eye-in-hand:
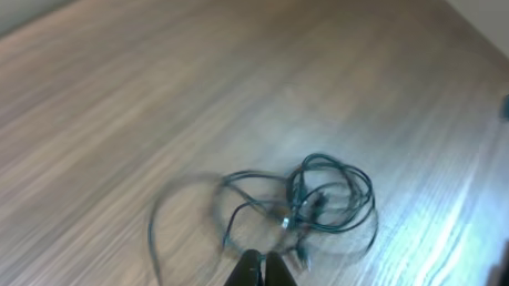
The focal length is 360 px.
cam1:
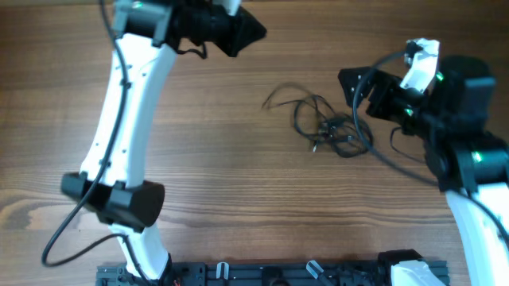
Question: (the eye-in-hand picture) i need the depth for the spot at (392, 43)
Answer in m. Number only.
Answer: 0.658

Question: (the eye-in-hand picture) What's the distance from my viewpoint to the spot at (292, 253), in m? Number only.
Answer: 0.453

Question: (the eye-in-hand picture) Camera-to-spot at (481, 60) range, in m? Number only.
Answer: 0.724

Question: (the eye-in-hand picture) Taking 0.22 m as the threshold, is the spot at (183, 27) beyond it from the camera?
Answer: yep

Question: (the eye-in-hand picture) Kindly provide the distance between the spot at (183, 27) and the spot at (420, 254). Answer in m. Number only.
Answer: 0.478

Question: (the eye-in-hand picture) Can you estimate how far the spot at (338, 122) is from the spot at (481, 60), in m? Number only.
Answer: 0.405

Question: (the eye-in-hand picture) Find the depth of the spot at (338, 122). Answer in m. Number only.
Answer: 0.552

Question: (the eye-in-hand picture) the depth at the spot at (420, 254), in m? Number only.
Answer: 0.510

